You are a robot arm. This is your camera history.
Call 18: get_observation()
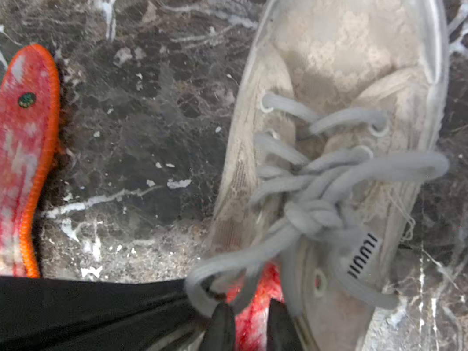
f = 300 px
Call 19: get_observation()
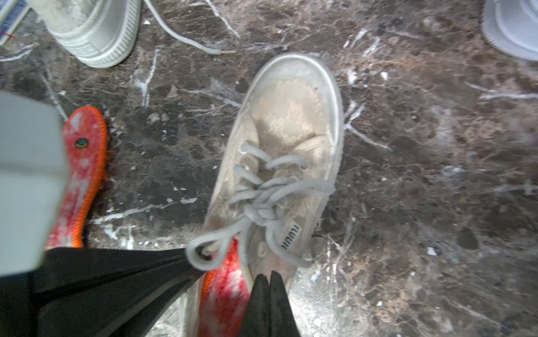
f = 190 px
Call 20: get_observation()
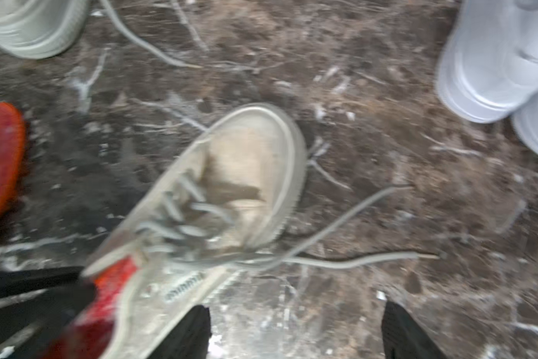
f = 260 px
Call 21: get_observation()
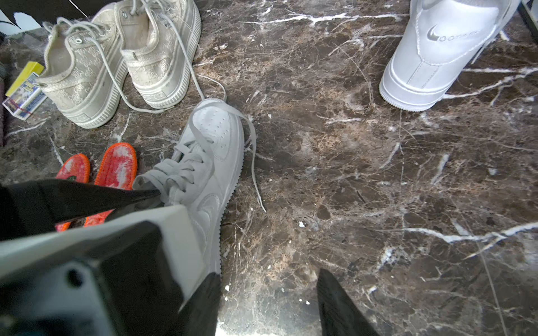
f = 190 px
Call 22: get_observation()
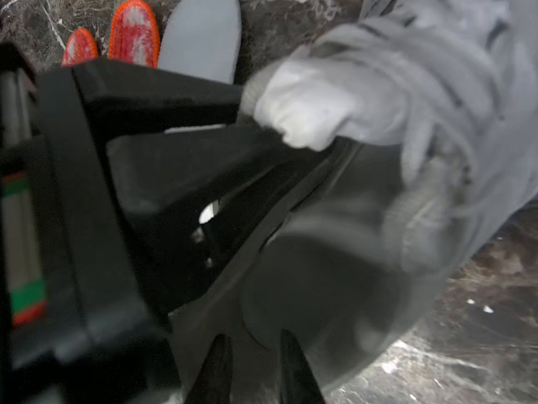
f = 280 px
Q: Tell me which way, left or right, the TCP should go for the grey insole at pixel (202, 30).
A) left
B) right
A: A) left
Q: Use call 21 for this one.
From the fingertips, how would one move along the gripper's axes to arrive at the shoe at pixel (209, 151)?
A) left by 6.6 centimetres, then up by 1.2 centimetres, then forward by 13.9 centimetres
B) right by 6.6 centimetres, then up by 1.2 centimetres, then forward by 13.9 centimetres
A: A) left by 6.6 centimetres, then up by 1.2 centimetres, then forward by 13.9 centimetres
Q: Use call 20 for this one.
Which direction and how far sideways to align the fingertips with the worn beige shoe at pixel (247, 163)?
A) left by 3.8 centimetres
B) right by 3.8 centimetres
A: A) left by 3.8 centimetres
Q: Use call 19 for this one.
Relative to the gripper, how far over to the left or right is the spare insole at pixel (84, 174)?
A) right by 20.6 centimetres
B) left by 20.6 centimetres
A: B) left by 20.6 centimetres
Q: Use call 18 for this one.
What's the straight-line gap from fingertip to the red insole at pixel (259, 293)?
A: 1.1 centimetres
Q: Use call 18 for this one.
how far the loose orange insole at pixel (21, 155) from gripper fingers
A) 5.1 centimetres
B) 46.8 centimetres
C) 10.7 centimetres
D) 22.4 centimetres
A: D) 22.4 centimetres
